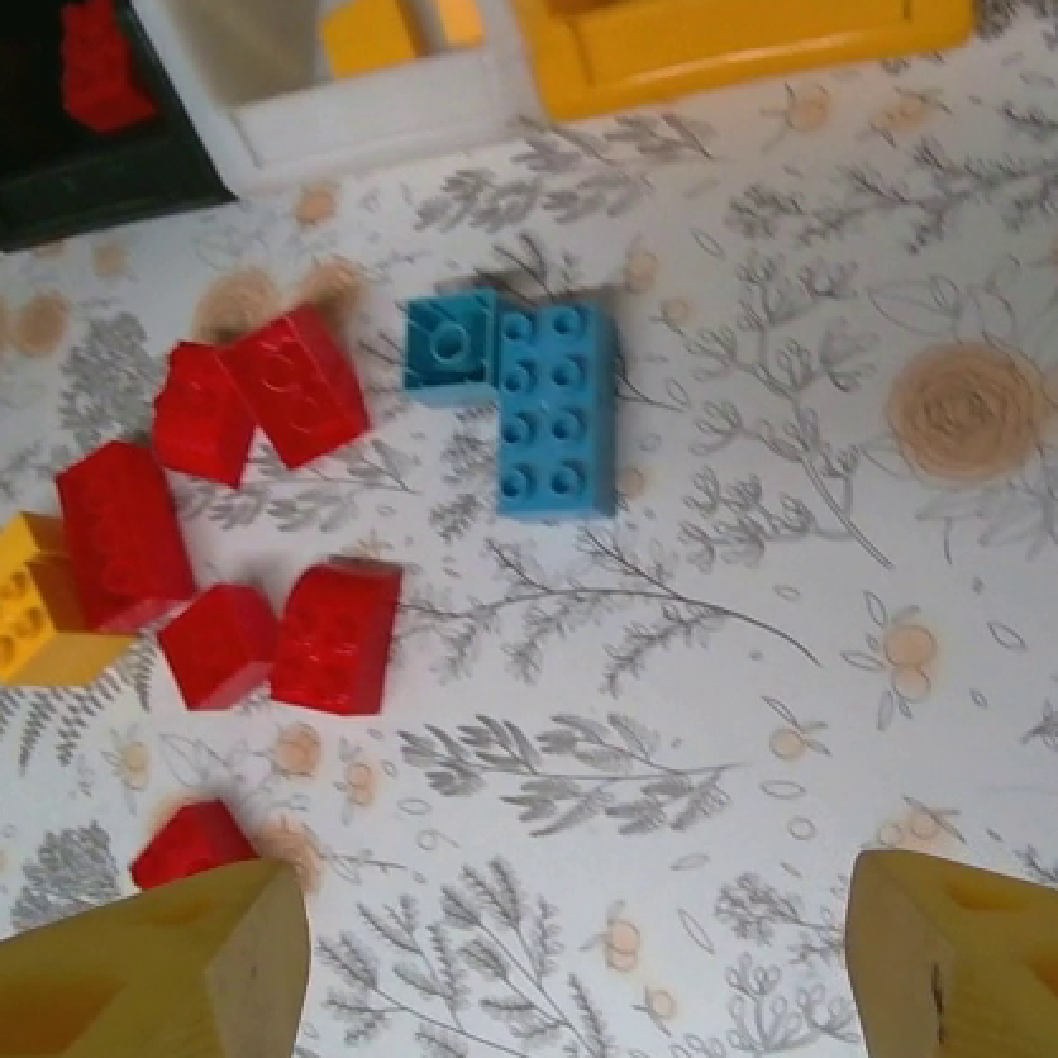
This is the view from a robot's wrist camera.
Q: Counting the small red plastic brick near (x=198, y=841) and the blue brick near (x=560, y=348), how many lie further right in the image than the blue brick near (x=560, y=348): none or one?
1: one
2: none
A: 2: none
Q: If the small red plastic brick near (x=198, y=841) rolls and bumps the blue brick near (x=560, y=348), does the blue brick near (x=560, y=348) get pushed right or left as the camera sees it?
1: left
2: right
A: 2: right
